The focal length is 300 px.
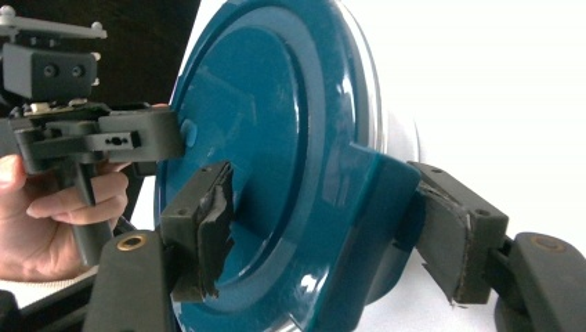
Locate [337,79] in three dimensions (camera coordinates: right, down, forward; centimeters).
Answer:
(1.1, -2.0, 7.0)

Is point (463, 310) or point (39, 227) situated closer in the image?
point (463, 310)

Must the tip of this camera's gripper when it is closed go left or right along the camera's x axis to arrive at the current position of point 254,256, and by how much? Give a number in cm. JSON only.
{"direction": "left", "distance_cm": 1.9}

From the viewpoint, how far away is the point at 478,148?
12.5 centimetres

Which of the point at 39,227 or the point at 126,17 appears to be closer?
the point at 39,227

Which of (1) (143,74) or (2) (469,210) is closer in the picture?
(2) (469,210)

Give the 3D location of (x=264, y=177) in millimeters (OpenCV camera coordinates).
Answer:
(-8, 3, 87)

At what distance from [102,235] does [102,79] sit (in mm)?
1073

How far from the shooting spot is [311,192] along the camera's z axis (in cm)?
7.3

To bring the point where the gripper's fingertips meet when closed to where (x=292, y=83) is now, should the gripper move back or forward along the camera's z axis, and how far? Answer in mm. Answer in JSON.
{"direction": "back", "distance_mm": 28}

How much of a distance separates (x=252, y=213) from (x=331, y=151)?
0.033m

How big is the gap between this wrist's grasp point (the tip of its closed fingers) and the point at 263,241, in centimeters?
3.8

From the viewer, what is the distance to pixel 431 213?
3.01 inches

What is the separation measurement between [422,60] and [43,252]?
0.939ft

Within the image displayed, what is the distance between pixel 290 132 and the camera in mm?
81

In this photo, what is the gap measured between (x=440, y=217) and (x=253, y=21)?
0.333 feet

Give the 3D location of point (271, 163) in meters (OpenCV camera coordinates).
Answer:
(-0.006, 0.000, 0.085)

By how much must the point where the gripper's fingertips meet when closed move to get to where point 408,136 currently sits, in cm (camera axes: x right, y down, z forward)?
(4.4, -2.0, 2.5)

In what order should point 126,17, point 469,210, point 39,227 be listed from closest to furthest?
point 469,210 → point 39,227 → point 126,17

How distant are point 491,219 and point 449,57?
10.7cm

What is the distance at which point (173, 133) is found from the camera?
5.75 inches

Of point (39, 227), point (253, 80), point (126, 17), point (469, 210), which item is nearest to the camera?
point (469, 210)

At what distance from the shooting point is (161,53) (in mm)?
1125

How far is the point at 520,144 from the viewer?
0.115 meters

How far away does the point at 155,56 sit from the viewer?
1.121 m

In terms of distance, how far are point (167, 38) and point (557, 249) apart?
1.280 m

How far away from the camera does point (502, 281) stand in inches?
2.48
